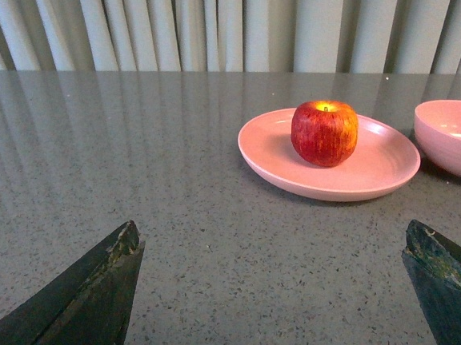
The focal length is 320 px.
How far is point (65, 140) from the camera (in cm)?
41.6
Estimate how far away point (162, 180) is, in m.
0.336
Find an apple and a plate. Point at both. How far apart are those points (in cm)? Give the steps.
Apple: pixel (324, 124), depth: about 31.5 cm
Plate: pixel (383, 163), depth: about 35.3 cm
Offset across the image: about 8.6 cm
Depth offset = 35.3 - 31.5 = 3.8 cm
Distance = sqrt(offset across the image^2 + depth offset^2) = sqrt(8.6^2 + 3.8^2) = 9.4 cm
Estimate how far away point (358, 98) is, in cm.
57.5
